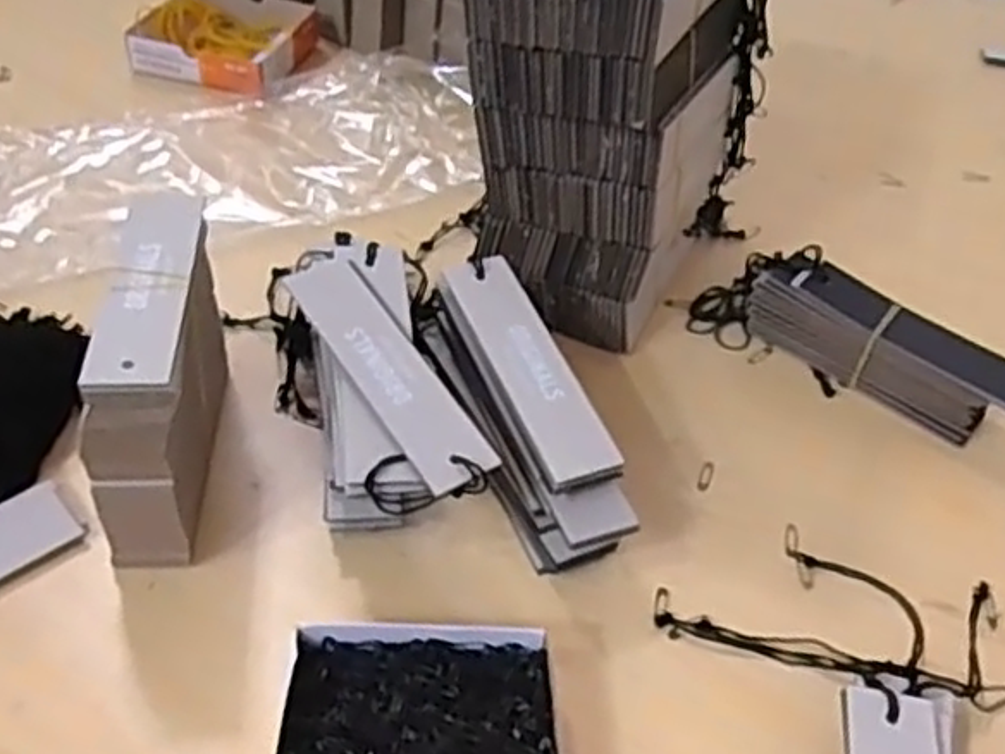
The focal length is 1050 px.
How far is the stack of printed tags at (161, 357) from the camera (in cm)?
45.9
